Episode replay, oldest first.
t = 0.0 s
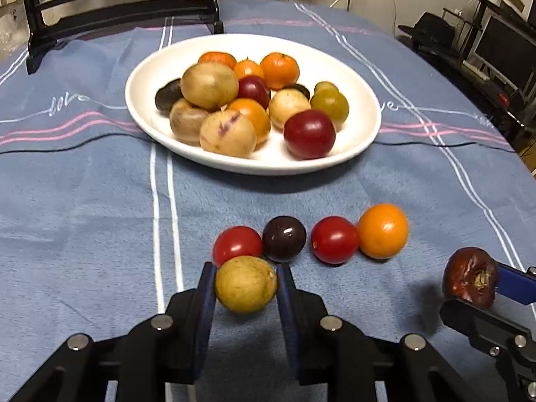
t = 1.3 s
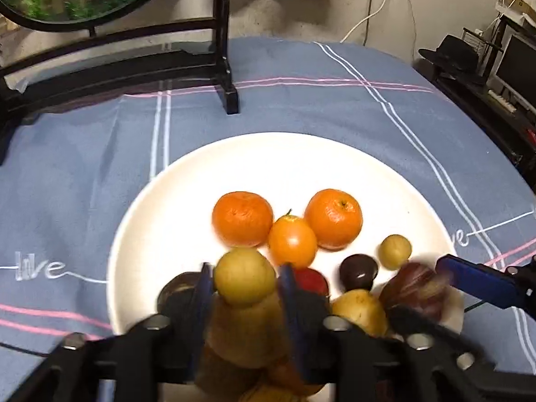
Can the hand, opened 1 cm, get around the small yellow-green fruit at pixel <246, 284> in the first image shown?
No.
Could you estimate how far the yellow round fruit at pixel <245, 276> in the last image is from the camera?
The yellow round fruit at pixel <245, 276> in the last image lies at roughly 10.6 cm from the camera.
